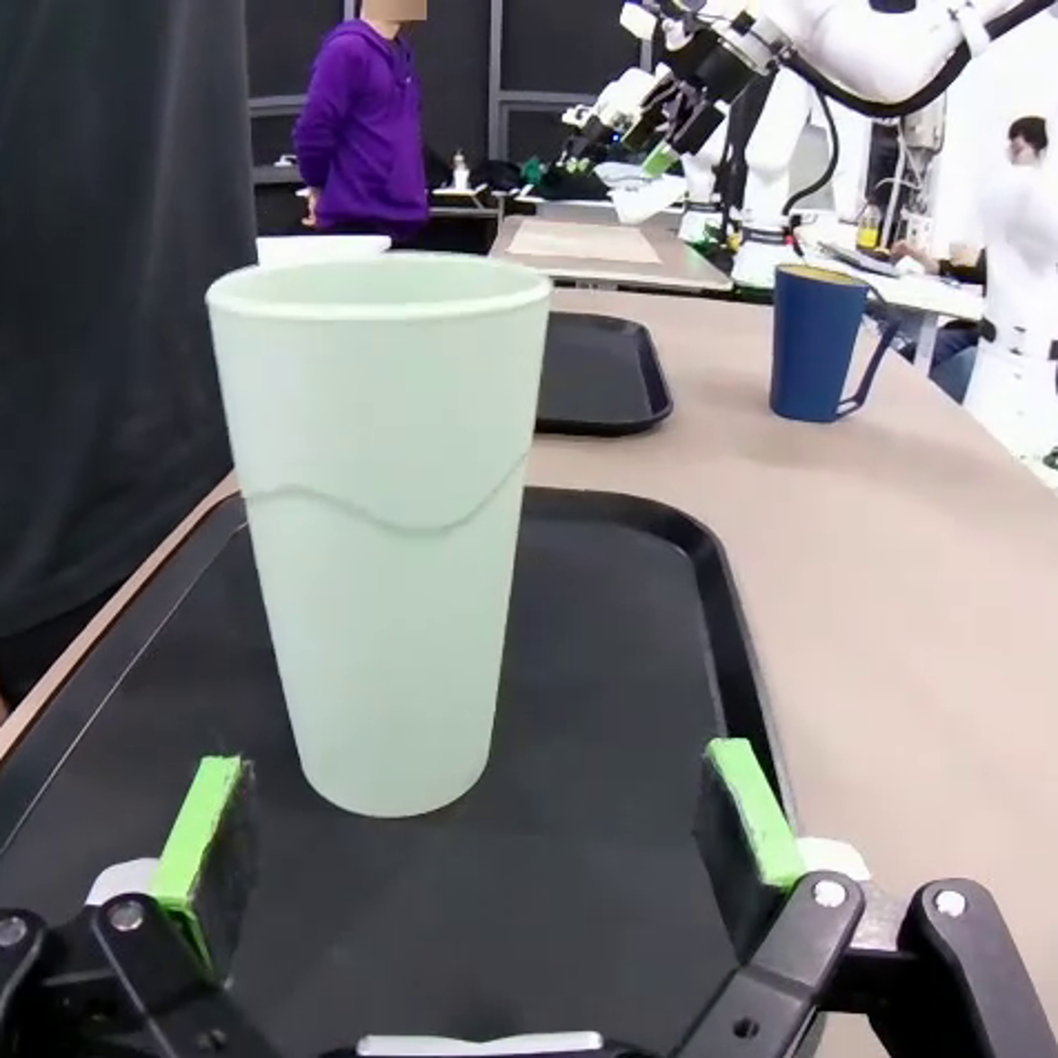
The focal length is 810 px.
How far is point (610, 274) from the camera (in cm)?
177.3
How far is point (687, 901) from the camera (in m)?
0.215
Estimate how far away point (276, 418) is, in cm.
17.4
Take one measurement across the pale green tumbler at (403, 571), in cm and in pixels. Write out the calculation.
Physical size ≈ 16.9 cm
Edges: (375, 258), (425, 812)
Apparent size = sqrt((425 - 375)^2 + (812 - 258)^2) = 556 px
